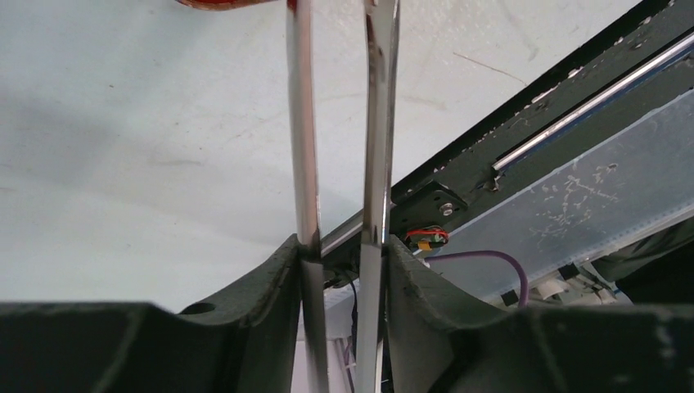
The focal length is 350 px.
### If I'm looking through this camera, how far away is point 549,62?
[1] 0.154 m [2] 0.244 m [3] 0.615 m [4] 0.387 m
[2]

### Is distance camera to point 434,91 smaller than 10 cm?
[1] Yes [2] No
[2]

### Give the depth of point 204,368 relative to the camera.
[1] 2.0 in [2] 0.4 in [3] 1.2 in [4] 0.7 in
[1]

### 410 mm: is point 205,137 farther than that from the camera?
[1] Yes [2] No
[2]

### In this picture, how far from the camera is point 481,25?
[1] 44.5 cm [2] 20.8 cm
[2]

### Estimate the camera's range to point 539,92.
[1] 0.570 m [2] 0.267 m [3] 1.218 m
[2]

